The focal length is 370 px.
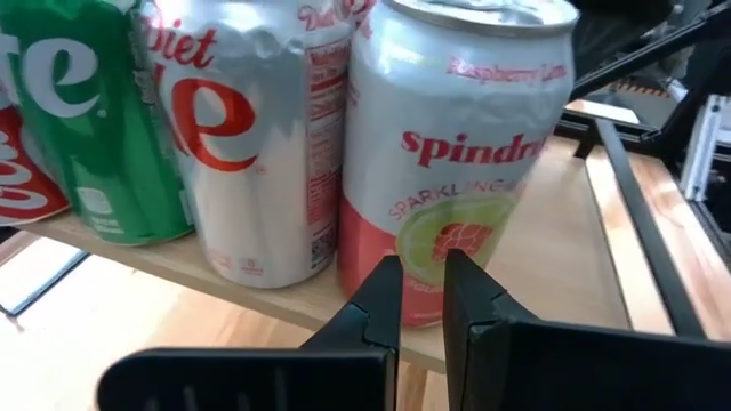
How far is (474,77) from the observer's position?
0.09 meters

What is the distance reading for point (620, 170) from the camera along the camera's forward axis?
0.21 m

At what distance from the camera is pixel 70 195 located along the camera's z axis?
154mm

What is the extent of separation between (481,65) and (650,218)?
0.485ft

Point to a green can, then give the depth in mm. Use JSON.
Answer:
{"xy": [85, 114], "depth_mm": 124}

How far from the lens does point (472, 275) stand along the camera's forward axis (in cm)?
8.7

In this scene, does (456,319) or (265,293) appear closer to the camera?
(456,319)

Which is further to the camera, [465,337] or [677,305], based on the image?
[677,305]

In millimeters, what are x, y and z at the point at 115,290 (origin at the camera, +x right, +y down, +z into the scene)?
(-221, 72, 321)

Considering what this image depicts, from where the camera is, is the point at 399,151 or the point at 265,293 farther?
the point at 265,293

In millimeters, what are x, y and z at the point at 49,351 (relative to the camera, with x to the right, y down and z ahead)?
(-241, 108, 278)

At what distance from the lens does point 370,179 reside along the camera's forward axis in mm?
116

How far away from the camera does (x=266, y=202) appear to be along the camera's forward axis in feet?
0.42

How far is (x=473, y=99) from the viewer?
0.09 meters

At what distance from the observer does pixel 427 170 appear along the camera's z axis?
0.10m

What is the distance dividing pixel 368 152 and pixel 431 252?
4.0 centimetres

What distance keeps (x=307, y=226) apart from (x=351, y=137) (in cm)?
4.3

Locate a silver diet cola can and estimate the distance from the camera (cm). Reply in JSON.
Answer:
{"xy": [257, 136], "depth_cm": 11.0}
